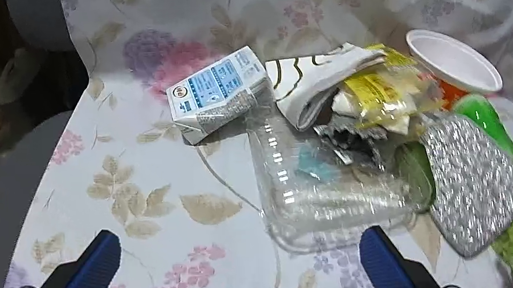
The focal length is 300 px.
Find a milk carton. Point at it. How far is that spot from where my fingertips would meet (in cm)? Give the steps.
Where the fingertips would meet: pixel (239, 228), depth ≈ 13.1 cm
Milk carton: pixel (216, 94), depth ≈ 30.5 cm
Ahead = object depth - fingertip depth = 30.5 - 13.1 = 17.4 cm
Right of the fingertips ≈ -2.4 cm
Down from the fingertips ≈ -9.4 cm
Total distance = √(ahead² + right² + down²) = √(17.4² + (-2.4)² + (-9.4)²) = 19.9 cm
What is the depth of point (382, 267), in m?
0.09
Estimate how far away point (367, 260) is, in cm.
10.8
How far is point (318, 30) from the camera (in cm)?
34.4
